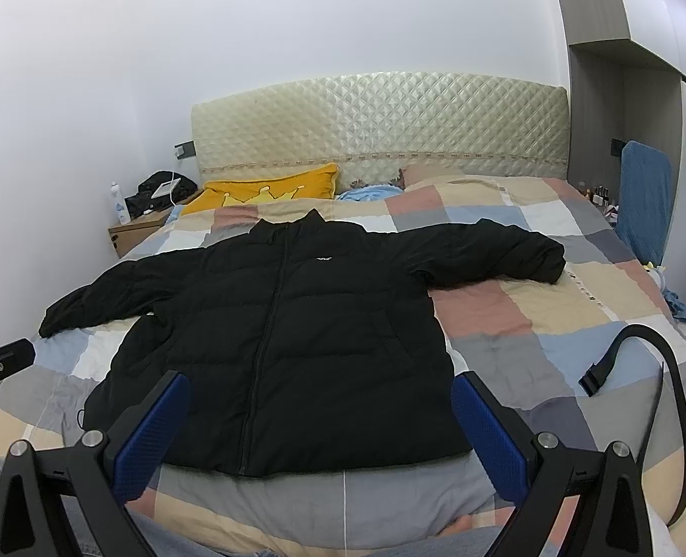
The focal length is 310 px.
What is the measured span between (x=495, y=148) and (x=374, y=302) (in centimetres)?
99.6

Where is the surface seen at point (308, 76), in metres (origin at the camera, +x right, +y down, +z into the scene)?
(-0.139, -0.903, 1.159)

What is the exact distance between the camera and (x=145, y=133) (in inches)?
54.69

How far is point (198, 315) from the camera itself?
55.9cm

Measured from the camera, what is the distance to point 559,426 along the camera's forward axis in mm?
323

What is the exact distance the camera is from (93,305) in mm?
597

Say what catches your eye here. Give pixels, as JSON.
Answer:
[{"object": "black strap", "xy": [680, 404]}]

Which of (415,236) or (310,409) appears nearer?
(310,409)

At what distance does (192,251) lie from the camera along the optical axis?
0.778m

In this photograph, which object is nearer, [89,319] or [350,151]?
[89,319]

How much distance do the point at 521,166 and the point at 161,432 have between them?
1.429 metres

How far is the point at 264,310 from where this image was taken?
0.548 m

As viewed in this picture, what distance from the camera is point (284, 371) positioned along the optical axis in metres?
0.407

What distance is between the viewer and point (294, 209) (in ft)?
3.341

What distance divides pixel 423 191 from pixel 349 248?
44.1 centimetres

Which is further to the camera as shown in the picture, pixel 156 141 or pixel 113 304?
pixel 156 141

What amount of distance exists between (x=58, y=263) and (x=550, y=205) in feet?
6.604

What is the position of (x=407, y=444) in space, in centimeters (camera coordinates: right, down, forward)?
(7.5, 18.5, 30.6)
